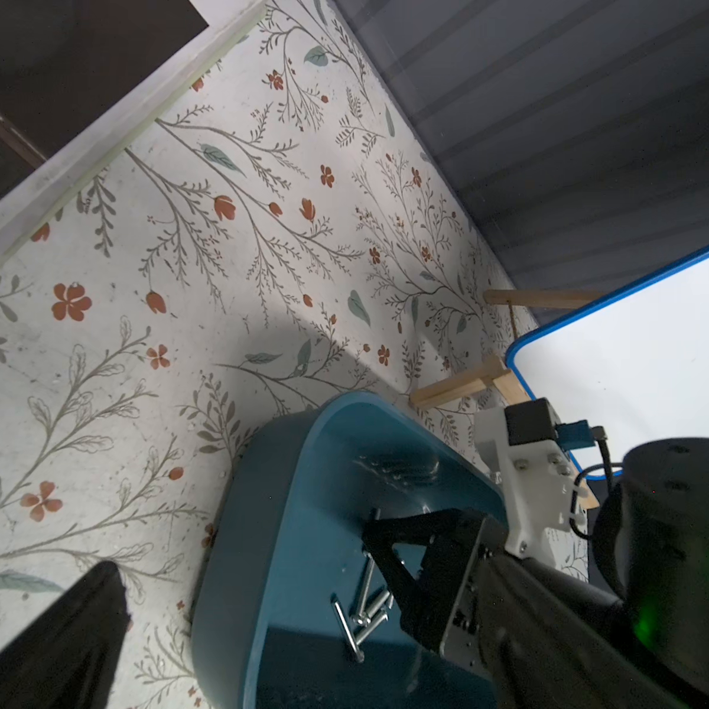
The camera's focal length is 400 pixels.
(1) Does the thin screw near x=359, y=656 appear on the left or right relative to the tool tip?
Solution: right
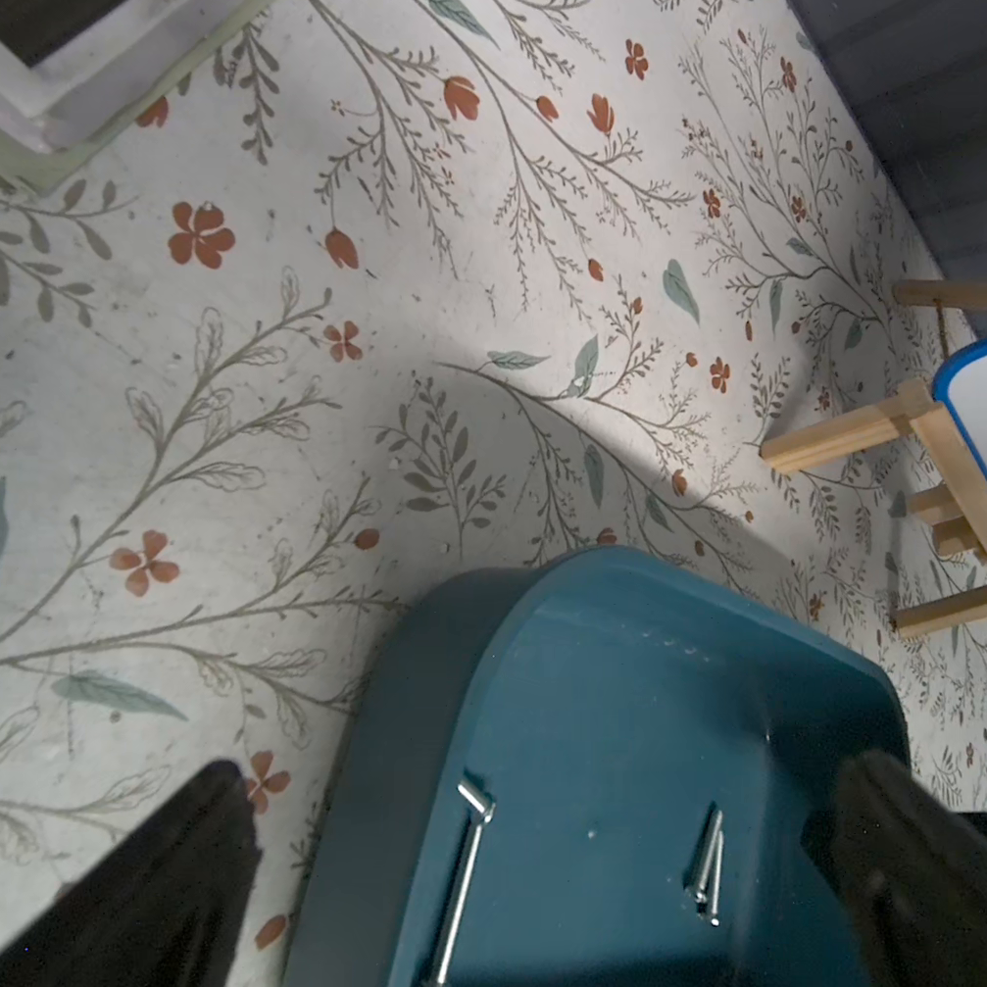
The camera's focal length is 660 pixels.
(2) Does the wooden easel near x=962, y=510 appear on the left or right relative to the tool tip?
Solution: right
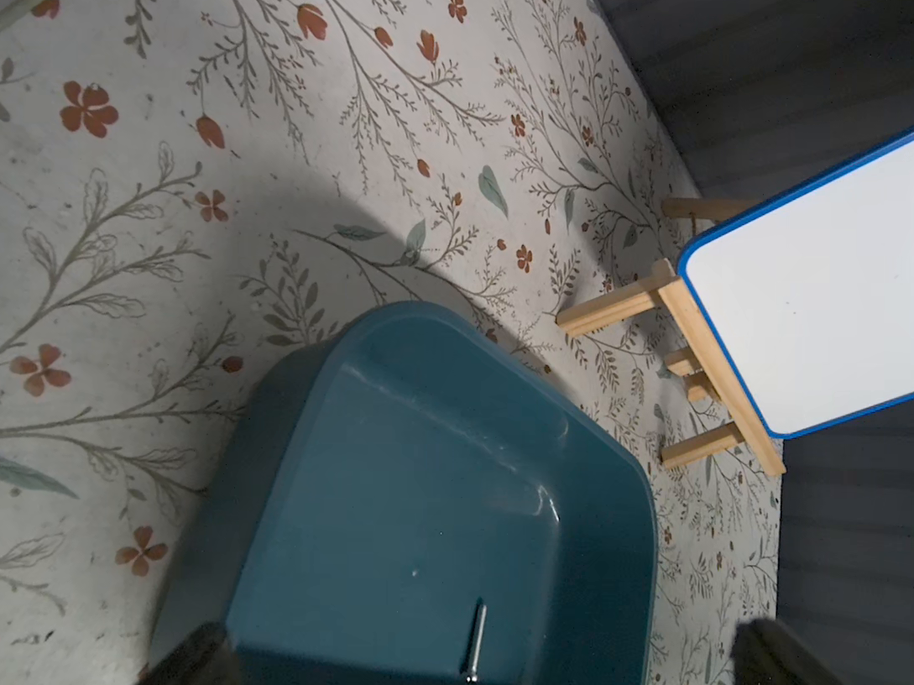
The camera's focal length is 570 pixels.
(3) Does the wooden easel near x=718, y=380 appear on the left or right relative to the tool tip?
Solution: right
